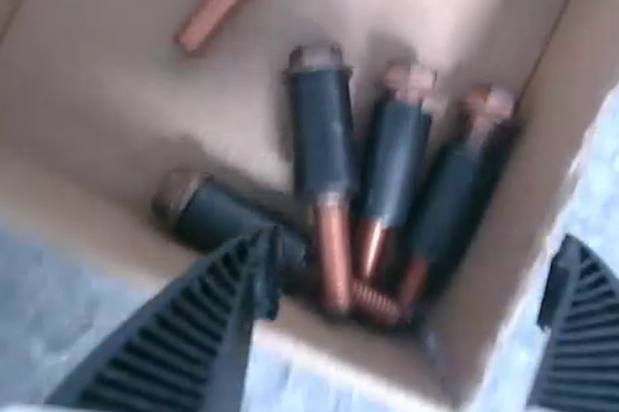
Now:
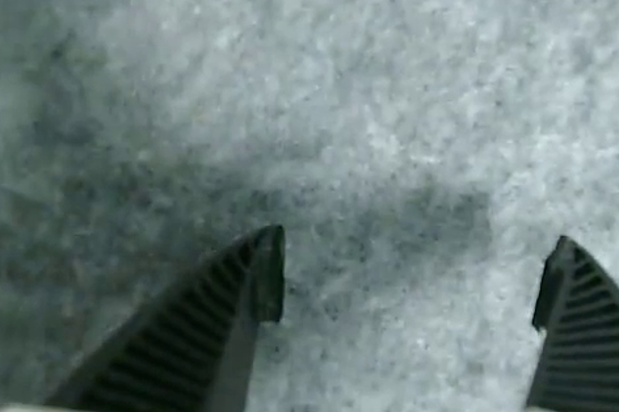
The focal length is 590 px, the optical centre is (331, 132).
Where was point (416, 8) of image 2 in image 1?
out of view
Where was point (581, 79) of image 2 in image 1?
out of view
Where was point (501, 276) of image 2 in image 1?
out of view
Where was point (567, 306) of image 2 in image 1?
on the gripper
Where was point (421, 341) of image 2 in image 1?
out of view
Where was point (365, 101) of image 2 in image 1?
out of view
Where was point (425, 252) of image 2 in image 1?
out of view
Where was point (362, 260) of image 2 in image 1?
out of view
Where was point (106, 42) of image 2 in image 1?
out of view
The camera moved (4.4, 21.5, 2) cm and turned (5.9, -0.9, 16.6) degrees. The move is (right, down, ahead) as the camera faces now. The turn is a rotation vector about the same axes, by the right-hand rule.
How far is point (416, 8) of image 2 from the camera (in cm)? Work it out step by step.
Same point in image 1: out of view, so can't triangulate
Depth by eye ≈ 14.4 cm
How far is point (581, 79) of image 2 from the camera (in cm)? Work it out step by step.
Same point in image 1: out of view, so can't triangulate
Depth by eye ≈ 14.3 cm
